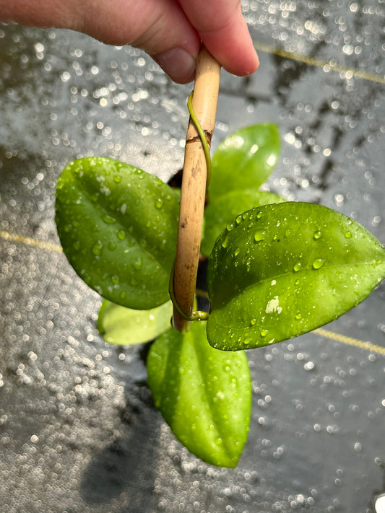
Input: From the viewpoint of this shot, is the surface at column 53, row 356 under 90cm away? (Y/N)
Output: Y
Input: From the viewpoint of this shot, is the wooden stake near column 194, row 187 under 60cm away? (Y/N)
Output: Y
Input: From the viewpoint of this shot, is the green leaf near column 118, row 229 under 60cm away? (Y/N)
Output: Y
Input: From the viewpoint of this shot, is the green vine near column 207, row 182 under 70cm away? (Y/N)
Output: Y
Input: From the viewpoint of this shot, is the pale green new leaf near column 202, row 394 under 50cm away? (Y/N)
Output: Y
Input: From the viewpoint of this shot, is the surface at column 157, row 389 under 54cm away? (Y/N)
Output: Y
